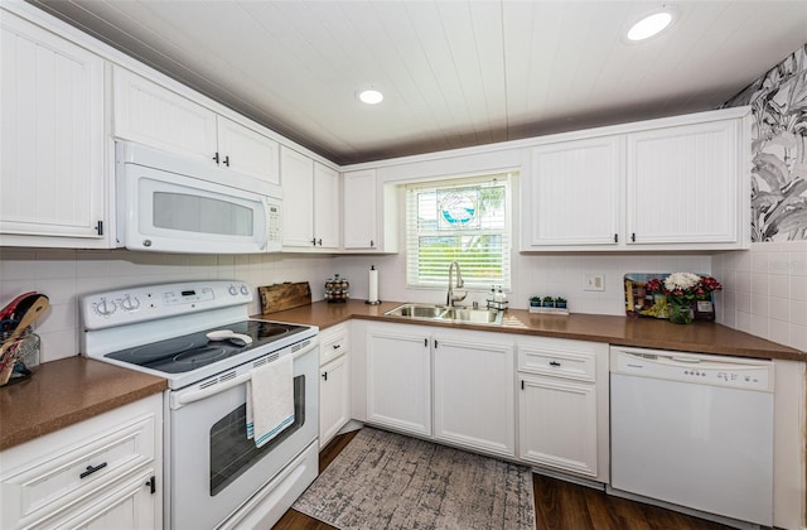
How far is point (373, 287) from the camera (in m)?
2.777
